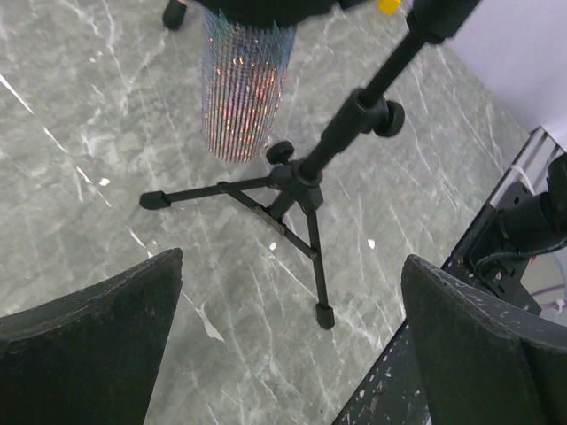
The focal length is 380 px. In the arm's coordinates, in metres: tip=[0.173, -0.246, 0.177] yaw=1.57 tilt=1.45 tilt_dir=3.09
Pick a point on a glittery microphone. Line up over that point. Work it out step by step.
Glittery microphone: pixel (245, 50)
Where the gripper would land: (197, 344)
Offset right in the picture ≈ -0.034 m, ignoring height (the point only appears right of the landing spot because of the viewpoint)
Offset up in the picture ≈ 0.079 m
Picture right, in the arm's axes = (cos(yaw), sin(yaw)) = (cos(1.57), sin(1.57)) = (0.001, 1.000)
Picture up, in the arm's axes = (-sin(yaw), cos(yaw)) = (-1.000, 0.001)
Move = offset right × picture right + offset up × picture up = -0.034 × (0.001, 1.000) + 0.079 × (-1.000, 0.001) = (-0.079, -0.034) m
Target = tip + move = (0.173, -0.246) + (-0.079, -0.034) = (0.094, -0.280) m
Distance to move = √((-0.079)² + (-0.034)²) = 0.086 m
Lined up to begin with (within 0.02 m)? 0.086 ≥ 0.02, so no
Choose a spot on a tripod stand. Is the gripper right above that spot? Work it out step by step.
Tripod stand: pixel (368, 114)
Where the gripper would land: (197, 344)
Offset right in the picture ≈ 0.041 m
Offset up in the picture ≈ 0.094 m
Picture right, in the arm's axes = (cos(yaw), sin(yaw)) = (cos(1.57), sin(1.57)) = (0.001, 1.000)
Picture up, in the arm's axes = (-sin(yaw), cos(yaw)) = (-1.000, 0.001)
Move = offset right × picture right + offset up × picture up = 0.041 × (0.001, 1.000) + 0.094 × (-1.000, 0.001) = (-0.094, 0.041) m
Target = tip + move = (0.173, -0.246) + (-0.094, 0.041) = (0.079, -0.205) m
Distance to move = √((-0.094)² + 0.041²) = 0.103 m
Lined up (within 0.02 m)? 0.103 ≥ 0.02, so no
